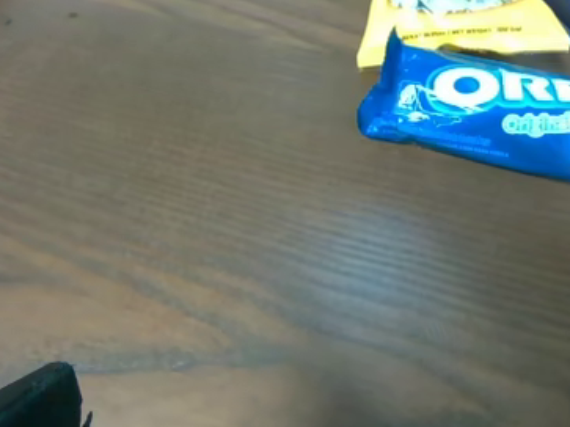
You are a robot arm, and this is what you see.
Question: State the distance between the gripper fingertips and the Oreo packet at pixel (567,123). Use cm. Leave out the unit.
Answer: 19.1

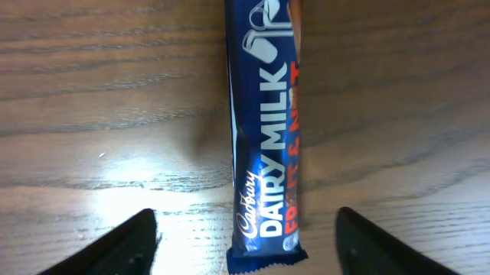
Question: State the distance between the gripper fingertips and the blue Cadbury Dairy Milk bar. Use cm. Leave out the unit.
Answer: 3.5

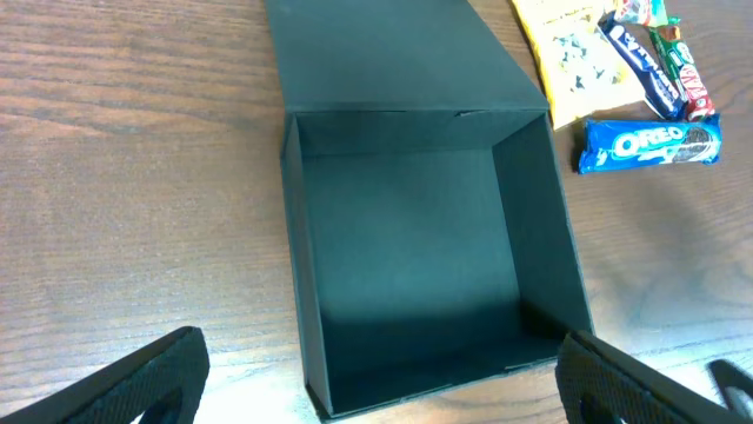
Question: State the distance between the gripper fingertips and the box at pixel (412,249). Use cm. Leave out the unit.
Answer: 23.3

